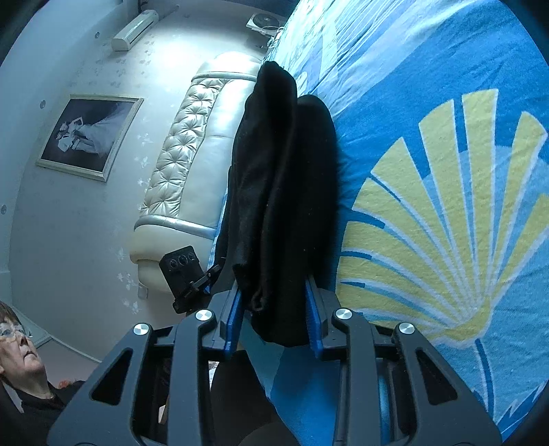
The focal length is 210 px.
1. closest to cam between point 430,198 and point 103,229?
point 430,198
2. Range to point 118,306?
1337 mm
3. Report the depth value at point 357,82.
134 mm
